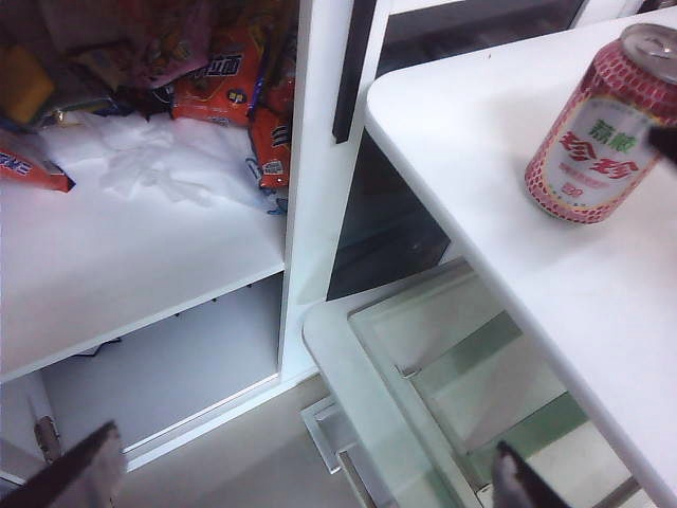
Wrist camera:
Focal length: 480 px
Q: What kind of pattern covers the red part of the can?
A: It has a repeating, bumpy-looking pattern of small scale-like shapes.
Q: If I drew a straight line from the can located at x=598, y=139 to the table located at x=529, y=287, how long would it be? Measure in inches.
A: 3.8
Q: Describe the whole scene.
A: A white cabinet with open compartments stands on the left, with colorful snack-like packets and crumpled white material on its upper shelf. On the right, a drink can stands on a white surface with rounded corners, and a lower surface with a recessed, compartment-like area sits beneath it. Dark, blurry parts that may belong to a gripper show at the edges.
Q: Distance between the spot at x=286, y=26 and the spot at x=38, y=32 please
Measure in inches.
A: 16.3
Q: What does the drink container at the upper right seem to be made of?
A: Metal, probably aluminum
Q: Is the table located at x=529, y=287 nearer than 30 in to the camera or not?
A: yes
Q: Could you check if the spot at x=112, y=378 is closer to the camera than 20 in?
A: no
